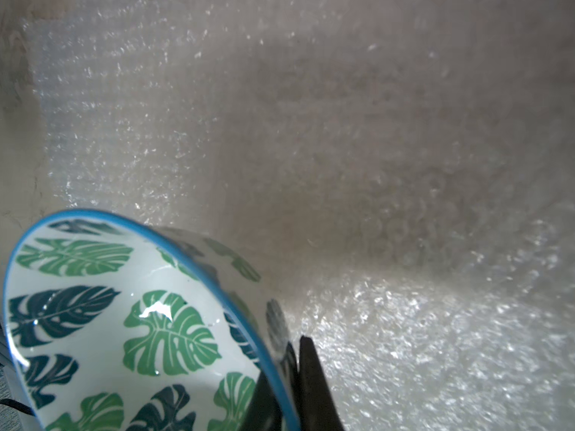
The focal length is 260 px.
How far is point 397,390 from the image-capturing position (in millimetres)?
136

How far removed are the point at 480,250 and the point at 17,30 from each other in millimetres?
355

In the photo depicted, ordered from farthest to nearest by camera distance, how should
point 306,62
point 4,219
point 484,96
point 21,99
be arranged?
point 4,219 > point 21,99 > point 306,62 > point 484,96

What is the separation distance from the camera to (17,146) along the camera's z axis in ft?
0.849

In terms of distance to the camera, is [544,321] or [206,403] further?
[206,403]

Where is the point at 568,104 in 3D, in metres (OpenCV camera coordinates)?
(0.093, -0.034, 0.083)

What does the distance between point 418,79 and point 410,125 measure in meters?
0.016

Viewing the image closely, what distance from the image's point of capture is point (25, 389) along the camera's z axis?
0.107 metres

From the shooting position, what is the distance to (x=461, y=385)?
0.394 feet

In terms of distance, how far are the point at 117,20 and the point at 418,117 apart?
7.31 inches

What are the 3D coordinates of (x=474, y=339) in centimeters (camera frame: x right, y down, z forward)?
(8.3, 5.1, 11.3)

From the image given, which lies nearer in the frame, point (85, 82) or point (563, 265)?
point (563, 265)

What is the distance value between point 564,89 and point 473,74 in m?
0.027

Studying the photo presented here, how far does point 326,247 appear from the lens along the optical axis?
0.436ft

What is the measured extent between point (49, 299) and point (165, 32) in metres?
0.138

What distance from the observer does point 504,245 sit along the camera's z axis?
0.099 metres

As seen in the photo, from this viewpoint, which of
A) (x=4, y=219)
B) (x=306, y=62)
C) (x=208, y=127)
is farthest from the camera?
(x=4, y=219)

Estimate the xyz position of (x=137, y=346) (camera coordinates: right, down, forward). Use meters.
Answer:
(-0.075, 0.061, 0.129)

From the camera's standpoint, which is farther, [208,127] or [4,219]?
[4,219]

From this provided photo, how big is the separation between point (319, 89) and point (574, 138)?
0.092m

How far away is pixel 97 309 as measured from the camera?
0.118 m

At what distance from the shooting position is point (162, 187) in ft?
0.577

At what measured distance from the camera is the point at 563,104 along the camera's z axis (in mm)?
83
